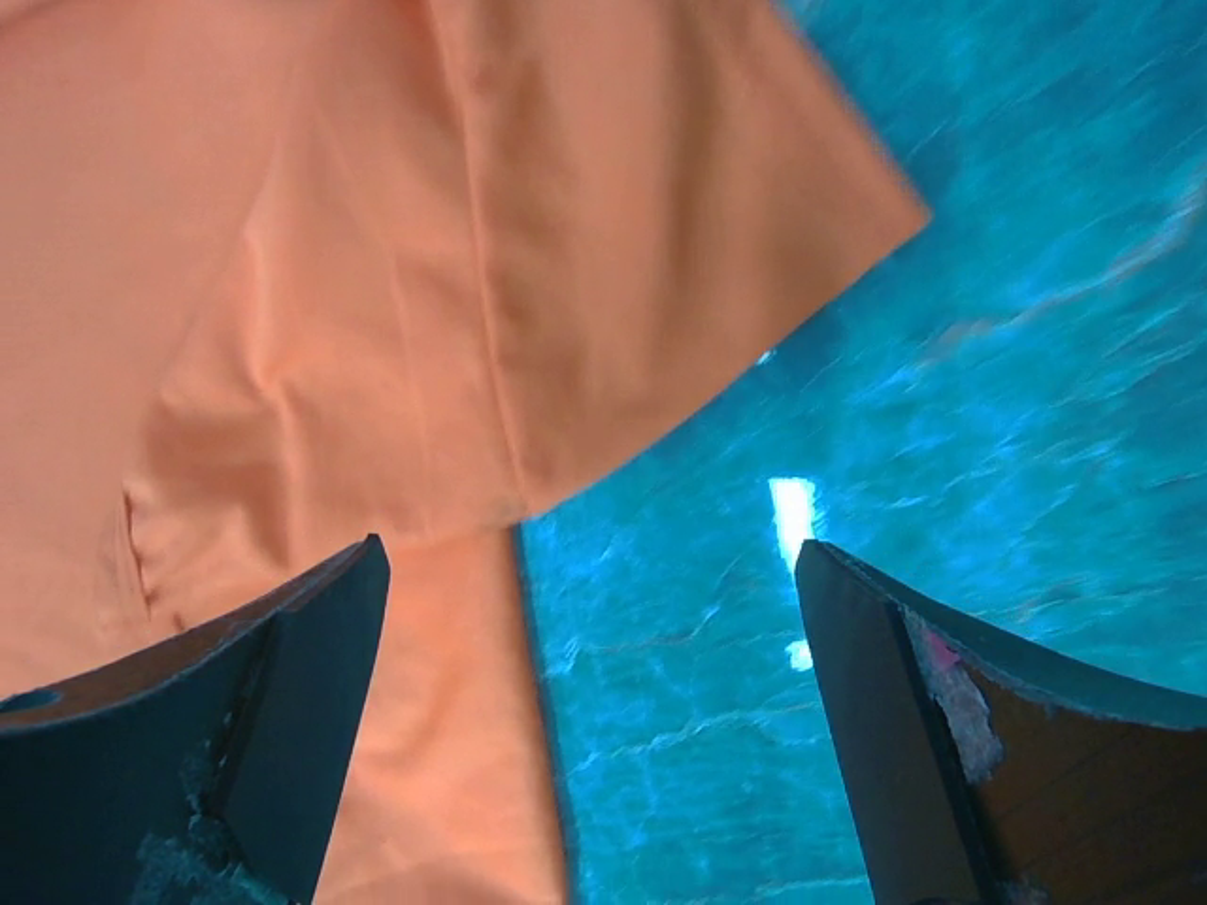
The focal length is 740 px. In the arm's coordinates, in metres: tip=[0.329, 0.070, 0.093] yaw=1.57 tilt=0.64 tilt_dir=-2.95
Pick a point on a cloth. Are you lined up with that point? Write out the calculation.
Cloth: pixel (359, 268)
Where the gripper would land if lowered straight down: (629, 460)
Offset right in the picture ≈ -0.081 m
Offset up in the picture ≈ 0.058 m
Picture right, in the arm's axes = (cos(yaw), sin(yaw)) = (cos(1.57), sin(1.57)) = (0.001, 1.000)
Picture up, in the arm's axes = (-sin(yaw), cos(yaw)) = (-1.000, 0.001)
Move = offset right × picture right + offset up × picture up = -0.081 × (0.001, 1.000) + 0.058 × (-1.000, 0.001) = (-0.058, -0.081) m
Goal = tip + move = (0.329, 0.070) + (-0.058, -0.081) = (0.271, -0.011) m
Length of the move = √((-0.058)² + (-0.081)²) = 0.100 m
Lined up (within 0.02 m)? 0.100 ≥ 0.02, so no
